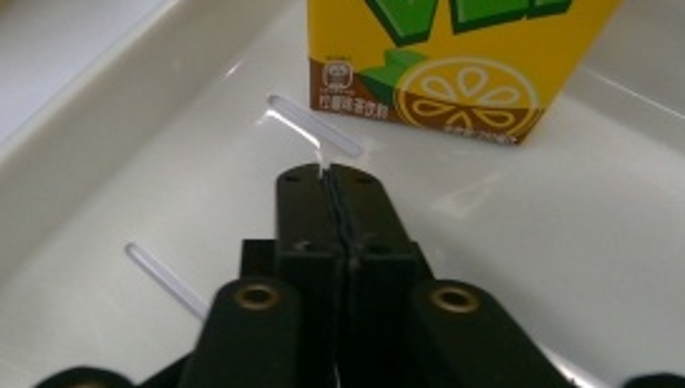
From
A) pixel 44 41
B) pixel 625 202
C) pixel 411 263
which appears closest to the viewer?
pixel 411 263

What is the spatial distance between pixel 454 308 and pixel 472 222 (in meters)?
0.087

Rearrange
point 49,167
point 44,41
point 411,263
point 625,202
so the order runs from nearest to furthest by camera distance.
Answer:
point 411,263 < point 49,167 < point 625,202 < point 44,41

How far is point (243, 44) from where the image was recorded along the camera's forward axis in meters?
0.177

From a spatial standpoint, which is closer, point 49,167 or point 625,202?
point 49,167

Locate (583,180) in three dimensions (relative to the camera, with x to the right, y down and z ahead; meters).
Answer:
(0.065, -0.004, 0.161)

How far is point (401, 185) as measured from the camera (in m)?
0.160

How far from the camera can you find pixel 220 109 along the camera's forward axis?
17.0 centimetres

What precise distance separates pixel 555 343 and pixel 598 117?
68 millimetres

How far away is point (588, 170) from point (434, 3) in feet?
0.231

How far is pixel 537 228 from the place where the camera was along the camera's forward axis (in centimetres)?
15.5

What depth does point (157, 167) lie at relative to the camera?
16.2cm

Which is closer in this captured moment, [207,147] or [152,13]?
[152,13]

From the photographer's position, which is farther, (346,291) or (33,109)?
(33,109)

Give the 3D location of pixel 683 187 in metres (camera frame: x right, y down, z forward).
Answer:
(0.090, -0.002, 0.160)

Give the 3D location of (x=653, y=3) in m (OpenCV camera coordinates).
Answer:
(0.079, -0.049, 0.149)

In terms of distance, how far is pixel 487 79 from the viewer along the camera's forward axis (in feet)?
0.463

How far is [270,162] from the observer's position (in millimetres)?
162

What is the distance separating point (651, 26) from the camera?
0.153 metres

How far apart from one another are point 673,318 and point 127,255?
0.142 metres

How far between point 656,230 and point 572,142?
0.101 feet

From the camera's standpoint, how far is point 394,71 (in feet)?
0.477

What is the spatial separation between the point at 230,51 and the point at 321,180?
0.088 meters
